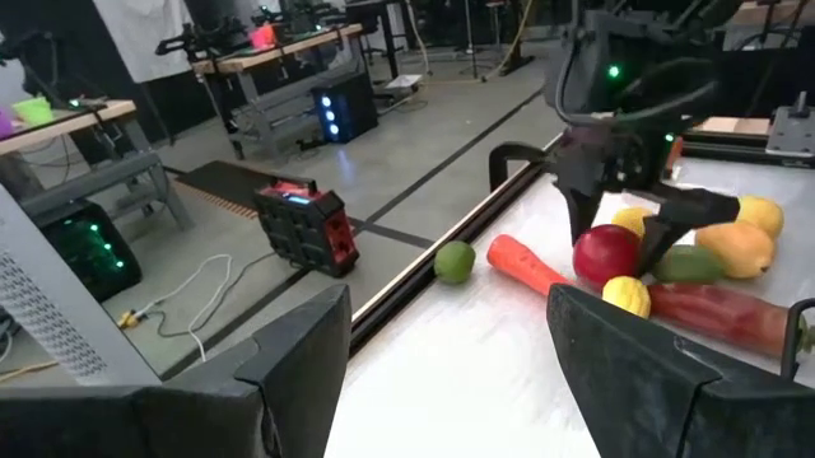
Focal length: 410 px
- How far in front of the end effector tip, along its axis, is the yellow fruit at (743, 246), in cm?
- approx. 27.2 cm
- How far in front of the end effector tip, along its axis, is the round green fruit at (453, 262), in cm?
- approx. 33.9 cm
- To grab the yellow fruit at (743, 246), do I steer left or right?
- right
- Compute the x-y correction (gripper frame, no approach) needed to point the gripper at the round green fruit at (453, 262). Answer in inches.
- right 1.5 in, down 5.5 in
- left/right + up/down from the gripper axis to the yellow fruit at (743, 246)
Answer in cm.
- right 31.0 cm, down 9.2 cm
